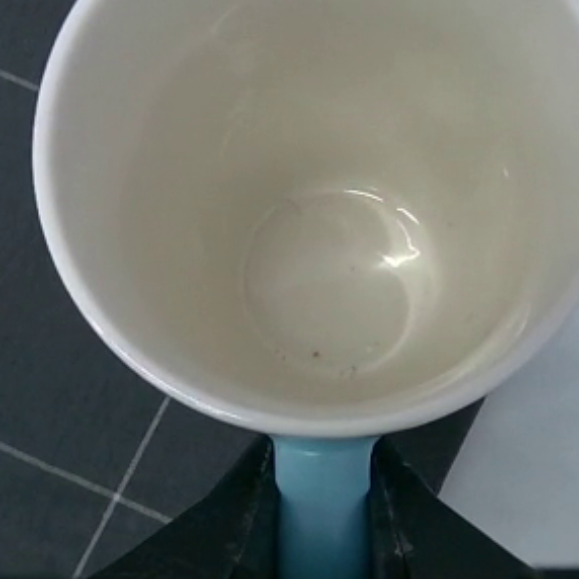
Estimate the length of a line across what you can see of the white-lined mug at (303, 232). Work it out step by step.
Actual size ≈ 7.6 cm
Edges: (43, 76), (522, 364)
Apparent size = √((522 − 43)² + (364 − 76)²) = 559 px
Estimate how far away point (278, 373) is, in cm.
15.4
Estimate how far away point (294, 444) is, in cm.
11.6
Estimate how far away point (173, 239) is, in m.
0.139
